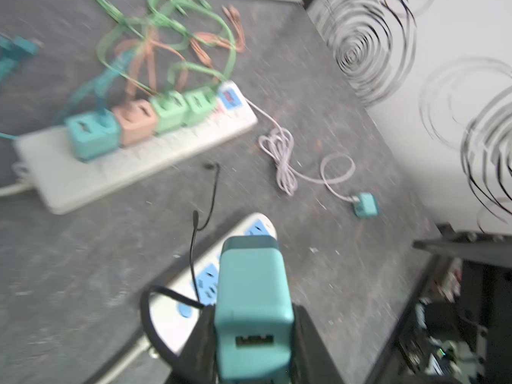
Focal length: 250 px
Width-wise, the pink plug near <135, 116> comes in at 4 centimetres.
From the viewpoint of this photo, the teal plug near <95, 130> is 25 centimetres away.
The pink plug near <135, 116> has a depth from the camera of 27 centimetres.
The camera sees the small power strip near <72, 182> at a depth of 26 centimetres.
